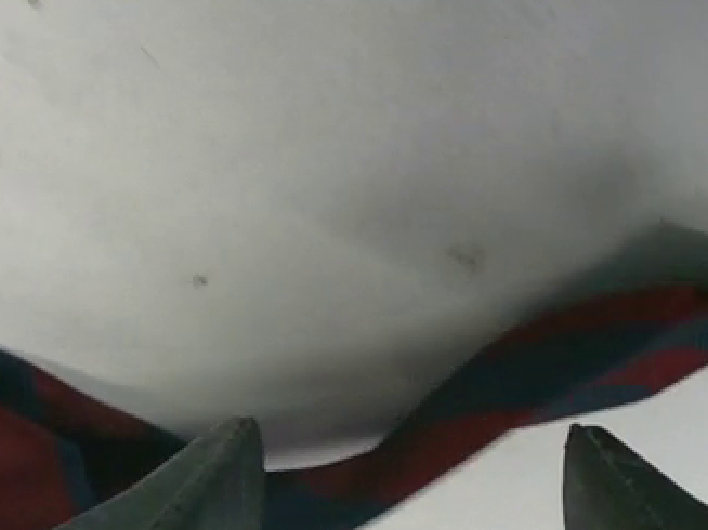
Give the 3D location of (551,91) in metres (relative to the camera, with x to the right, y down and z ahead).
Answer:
(0.033, -0.029, 0.158)

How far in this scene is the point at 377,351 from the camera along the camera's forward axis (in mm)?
208

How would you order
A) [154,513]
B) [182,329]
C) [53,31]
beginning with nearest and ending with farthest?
[154,513] < [53,31] < [182,329]

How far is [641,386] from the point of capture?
20.6 cm

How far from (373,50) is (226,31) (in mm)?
22

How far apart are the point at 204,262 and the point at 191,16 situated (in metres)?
0.054

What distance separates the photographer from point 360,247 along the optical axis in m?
0.182

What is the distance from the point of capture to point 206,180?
0.165m

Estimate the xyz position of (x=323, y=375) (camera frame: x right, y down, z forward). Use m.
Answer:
(-0.006, 0.025, 0.214)

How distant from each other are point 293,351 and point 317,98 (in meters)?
0.069

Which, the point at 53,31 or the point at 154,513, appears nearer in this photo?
the point at 154,513

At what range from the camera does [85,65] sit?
14.5 cm

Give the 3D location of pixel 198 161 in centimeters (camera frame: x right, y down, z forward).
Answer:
(-2.6, -1.7, 16.2)

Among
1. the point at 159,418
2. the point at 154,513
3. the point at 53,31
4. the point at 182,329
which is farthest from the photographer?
the point at 159,418

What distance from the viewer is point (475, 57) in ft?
0.494

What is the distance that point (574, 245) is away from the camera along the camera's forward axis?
18.9cm

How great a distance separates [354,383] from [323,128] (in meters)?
0.077

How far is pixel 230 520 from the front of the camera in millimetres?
124

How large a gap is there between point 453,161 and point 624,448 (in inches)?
2.61

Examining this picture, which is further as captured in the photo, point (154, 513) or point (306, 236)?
point (306, 236)

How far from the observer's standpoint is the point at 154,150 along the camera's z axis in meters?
0.159

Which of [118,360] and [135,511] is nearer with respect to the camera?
[135,511]

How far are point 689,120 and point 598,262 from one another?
39mm
